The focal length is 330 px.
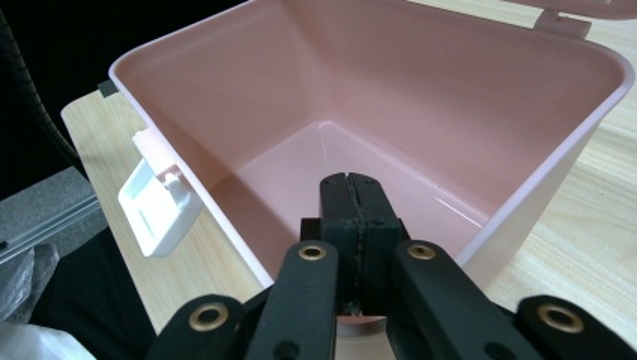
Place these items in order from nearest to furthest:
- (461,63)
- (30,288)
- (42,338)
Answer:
(461,63)
(42,338)
(30,288)

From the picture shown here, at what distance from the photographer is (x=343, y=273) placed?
0.081 m

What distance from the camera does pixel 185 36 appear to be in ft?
0.689

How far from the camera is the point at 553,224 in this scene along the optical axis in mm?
219

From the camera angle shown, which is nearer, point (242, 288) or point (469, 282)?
point (469, 282)

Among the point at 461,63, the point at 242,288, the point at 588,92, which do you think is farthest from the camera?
the point at 242,288

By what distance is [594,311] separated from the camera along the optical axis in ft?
0.592

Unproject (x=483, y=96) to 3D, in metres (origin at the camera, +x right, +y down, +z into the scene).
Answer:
(0.097, -0.049, 0.190)

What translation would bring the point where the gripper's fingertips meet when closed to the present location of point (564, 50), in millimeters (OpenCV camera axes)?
(98, -65, 28)

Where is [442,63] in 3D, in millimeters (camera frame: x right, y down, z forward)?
(77, -72, 199)

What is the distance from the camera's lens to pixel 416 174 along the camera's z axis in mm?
266

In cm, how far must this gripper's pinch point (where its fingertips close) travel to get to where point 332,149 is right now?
19.3

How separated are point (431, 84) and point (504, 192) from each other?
8.6cm

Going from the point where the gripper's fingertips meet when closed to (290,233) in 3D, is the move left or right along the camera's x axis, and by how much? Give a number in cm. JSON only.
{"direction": "left", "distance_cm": 2.9}

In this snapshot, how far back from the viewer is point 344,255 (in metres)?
0.082

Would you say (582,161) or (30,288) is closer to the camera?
(582,161)

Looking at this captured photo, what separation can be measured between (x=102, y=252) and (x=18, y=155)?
1098 millimetres

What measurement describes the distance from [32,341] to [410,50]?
37.8cm

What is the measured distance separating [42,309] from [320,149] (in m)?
0.307

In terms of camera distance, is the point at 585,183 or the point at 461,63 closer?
the point at 461,63

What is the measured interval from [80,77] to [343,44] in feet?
3.323

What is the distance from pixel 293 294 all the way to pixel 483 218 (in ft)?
0.684

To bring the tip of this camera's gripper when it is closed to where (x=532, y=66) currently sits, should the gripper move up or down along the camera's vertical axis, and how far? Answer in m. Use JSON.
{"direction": "up", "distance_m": 0.064}

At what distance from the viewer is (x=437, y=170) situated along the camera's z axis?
251 mm

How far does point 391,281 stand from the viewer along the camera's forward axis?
0.259 ft

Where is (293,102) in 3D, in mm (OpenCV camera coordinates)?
(-21, -71, 296)

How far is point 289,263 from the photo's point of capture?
70mm
